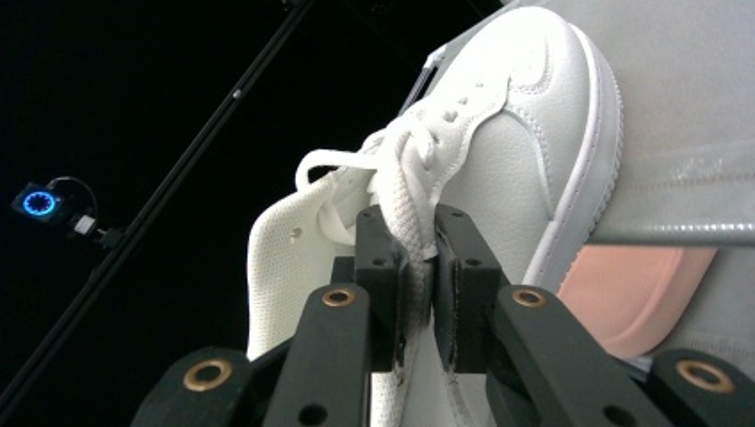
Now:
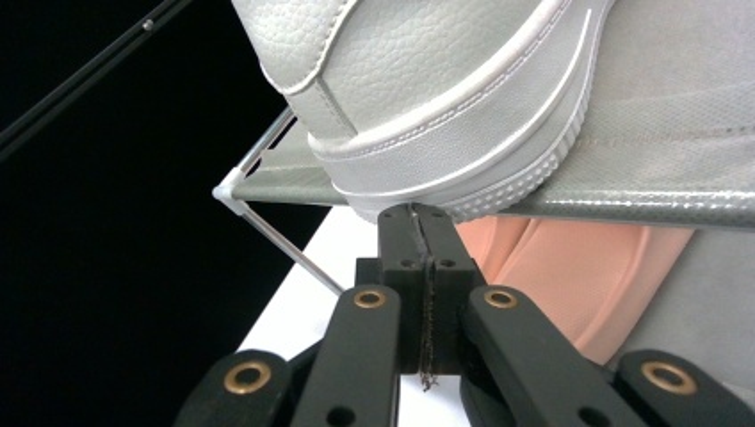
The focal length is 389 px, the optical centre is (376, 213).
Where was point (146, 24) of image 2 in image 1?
[236, 93]
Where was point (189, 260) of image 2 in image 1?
hidden
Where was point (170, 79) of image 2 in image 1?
[256, 137]
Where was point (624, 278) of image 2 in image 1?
[662, 286]
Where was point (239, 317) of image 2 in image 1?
hidden
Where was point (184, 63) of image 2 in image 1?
[266, 121]
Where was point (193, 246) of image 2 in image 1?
hidden
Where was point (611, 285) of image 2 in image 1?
[651, 292]
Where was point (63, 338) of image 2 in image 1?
hidden
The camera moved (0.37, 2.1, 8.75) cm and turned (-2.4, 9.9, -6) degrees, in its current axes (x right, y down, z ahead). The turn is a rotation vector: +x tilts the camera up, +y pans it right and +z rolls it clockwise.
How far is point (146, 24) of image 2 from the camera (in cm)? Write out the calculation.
Match in image 1: (236, 93)
Lens distortion: small
Corrected for the turn = (236, 93) rotated by (2.4, -9.9, 6) degrees = (167, 45)
Shift in x = 167 - 146 = 21 px
Pixels from centre = 167 - 376 = -209 px
Depth = (focal length · move right - pixels from centre · move ahead) / shift = (389 · 0.37 - (-209) · 8.75) / 21 = (143.93 - (-1828.75)) / 21 = 1972.68 / 21 = 93.9 cm
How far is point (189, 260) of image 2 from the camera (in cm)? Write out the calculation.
Match in image 1: hidden, so can't triangulate
Depth by eye ≈ 106.6 cm
